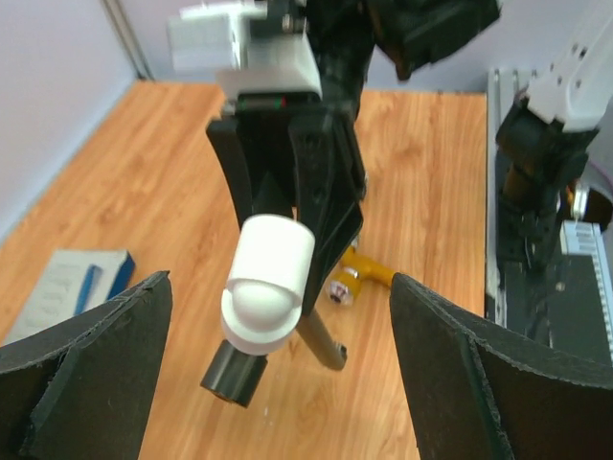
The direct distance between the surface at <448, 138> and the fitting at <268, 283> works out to 575 mm.
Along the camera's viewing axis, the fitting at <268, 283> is 166 mm out.
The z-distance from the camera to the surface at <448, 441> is 98 mm.
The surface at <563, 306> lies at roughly 467 mm from the camera.
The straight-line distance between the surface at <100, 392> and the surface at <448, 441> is 80 mm.
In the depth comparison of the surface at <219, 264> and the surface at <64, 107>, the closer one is the surface at <219, 264>.
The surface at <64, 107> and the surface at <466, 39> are 730 mm apart.
